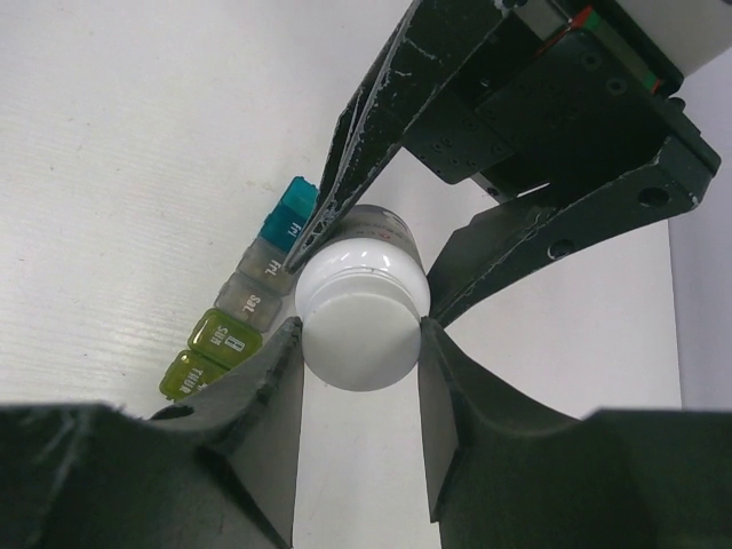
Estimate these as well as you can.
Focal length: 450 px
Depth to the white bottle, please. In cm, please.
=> 13
